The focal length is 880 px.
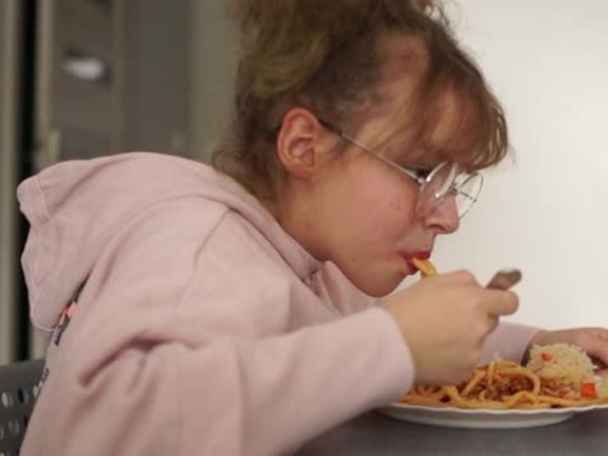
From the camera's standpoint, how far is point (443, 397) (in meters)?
0.71

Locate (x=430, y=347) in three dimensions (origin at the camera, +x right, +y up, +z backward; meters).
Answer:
(0.09, -0.08, -0.61)

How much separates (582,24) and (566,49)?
0.04m

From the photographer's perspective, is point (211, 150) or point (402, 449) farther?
point (211, 150)

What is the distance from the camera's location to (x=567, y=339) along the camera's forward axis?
902mm

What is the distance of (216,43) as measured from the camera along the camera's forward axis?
8.23ft

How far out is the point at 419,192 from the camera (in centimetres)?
79

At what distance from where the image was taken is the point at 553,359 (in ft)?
2.51

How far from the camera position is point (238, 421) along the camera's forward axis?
0.55m

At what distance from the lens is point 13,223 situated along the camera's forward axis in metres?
2.05

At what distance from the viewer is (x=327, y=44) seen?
801mm

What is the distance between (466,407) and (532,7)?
1.96 ft

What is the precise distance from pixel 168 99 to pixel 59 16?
47 cm

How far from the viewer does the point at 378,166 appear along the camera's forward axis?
0.79 m

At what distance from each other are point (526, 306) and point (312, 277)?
30 cm

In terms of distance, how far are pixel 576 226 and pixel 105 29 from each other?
5.42 feet

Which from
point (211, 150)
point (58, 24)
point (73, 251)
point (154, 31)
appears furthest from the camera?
point (154, 31)

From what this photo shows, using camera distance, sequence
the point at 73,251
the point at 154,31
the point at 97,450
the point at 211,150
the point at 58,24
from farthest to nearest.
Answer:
1. the point at 154,31
2. the point at 58,24
3. the point at 211,150
4. the point at 73,251
5. the point at 97,450

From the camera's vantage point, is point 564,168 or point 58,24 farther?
point 58,24

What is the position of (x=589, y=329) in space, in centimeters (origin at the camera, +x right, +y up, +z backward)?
(30, -11, -92)

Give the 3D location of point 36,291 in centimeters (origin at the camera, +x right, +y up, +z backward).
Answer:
(-23, -5, -77)

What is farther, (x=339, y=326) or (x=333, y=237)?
(x=333, y=237)

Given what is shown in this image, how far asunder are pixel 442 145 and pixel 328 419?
1.03 feet
